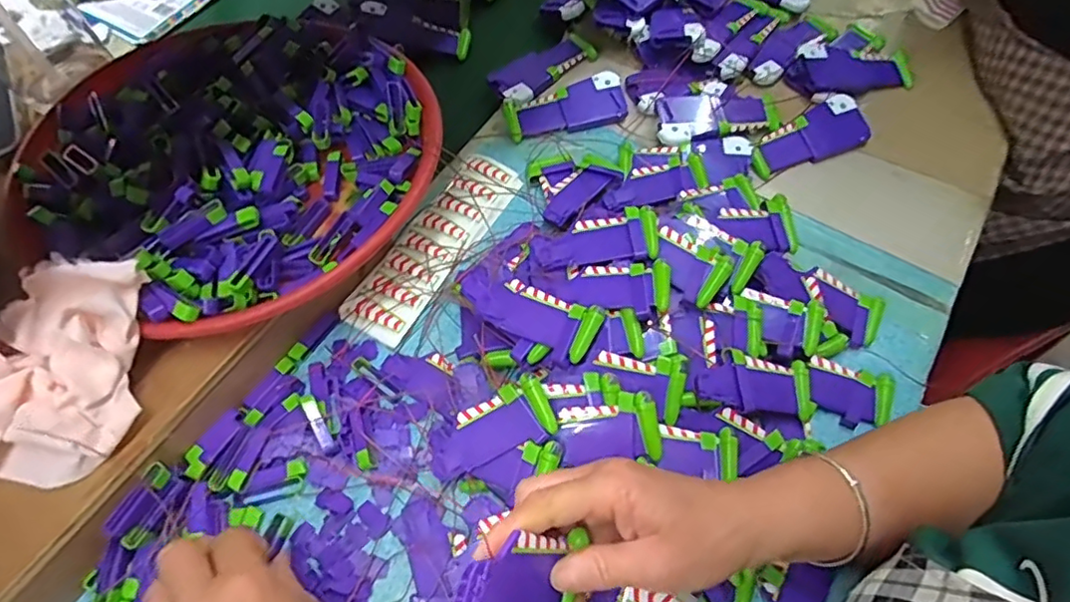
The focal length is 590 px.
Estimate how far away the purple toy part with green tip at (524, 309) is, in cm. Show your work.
Endpoints: (460, 284), (593, 341)
Physical span ~ 10.7 cm
Span in pixels = sqrt((593 - 460)**2 + (341 - 284)**2) = 145 px
Depth = focal length * physical span / span in pixels = 590 * 10.7 / 145 = 43.5 cm
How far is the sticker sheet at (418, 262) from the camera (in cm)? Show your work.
Endpoints: (504, 164), (368, 336)
Physical span ~ 18.8 cm
Span in pixels = sqrt((504 - 368)**2 + (336 - 164)**2) = 219 px
Depth = focal length * physical span / span in pixels = 590 * 18.8 / 219 = 50.6 cm
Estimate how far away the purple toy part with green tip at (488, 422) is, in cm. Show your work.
Endpoints: (432, 464), (554, 412)
Physical span ~ 8.9 cm
Span in pixels = sqrt((554 - 432)**2 + (464 - 412)**2) = 133 px
Depth = focal length * physical span / span in pixels = 590 * 8.9 / 133 = 39.5 cm
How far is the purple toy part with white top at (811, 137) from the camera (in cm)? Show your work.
Endpoints: (751, 167), (861, 111)
Physical span ~ 11.5 cm
Span in pixels = sqrt((861 - 751)**2 + (167 - 111)**2) = 123 px
Depth = focal length * physical span / span in pixels = 590 * 11.5 / 123 = 55.2 cm
